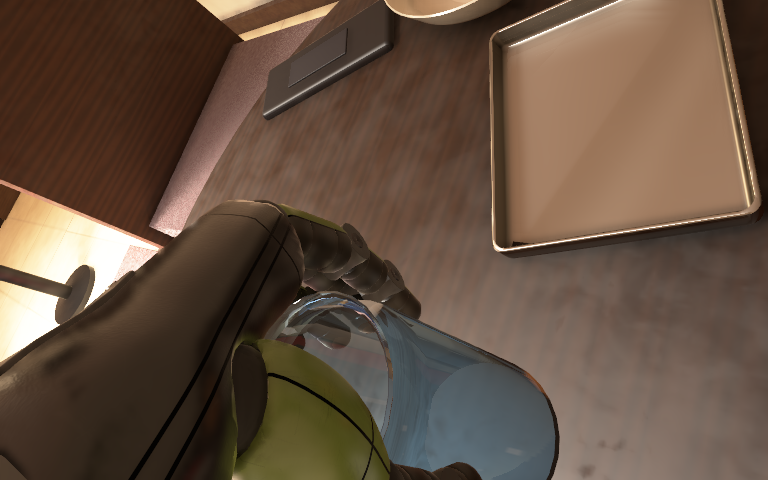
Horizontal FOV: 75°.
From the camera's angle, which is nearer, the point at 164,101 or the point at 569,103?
the point at 569,103

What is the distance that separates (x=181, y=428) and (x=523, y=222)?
1.251 ft

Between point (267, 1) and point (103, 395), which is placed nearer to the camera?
point (103, 395)

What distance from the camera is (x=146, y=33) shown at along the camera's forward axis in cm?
110.0

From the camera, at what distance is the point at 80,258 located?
10.106 ft

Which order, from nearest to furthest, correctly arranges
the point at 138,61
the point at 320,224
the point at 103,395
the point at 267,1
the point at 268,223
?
the point at 103,395 < the point at 268,223 < the point at 320,224 < the point at 138,61 < the point at 267,1

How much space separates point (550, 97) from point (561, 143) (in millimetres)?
48

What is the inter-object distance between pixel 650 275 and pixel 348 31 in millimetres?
523

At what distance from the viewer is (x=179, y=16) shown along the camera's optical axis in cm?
115.1

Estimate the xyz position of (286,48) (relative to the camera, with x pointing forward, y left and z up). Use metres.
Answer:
(1.072, 0.209, 0.410)

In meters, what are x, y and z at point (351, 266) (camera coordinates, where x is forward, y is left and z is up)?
(0.182, 0.012, -0.010)

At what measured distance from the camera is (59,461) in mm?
64

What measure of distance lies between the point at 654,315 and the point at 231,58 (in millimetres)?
1162

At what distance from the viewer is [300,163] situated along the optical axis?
2.174 feet

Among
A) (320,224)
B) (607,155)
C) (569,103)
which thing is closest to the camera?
(320,224)

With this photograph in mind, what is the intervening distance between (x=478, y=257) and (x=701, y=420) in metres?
0.199

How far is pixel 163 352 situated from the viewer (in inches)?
3.18

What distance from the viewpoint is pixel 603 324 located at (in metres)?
0.355

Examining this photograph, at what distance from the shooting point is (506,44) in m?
0.484

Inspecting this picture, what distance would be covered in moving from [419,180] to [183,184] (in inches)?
30.33

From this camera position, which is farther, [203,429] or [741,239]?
[741,239]

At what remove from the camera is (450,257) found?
0.458m

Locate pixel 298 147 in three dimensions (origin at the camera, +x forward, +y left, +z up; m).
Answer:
(0.681, 0.116, 0.126)
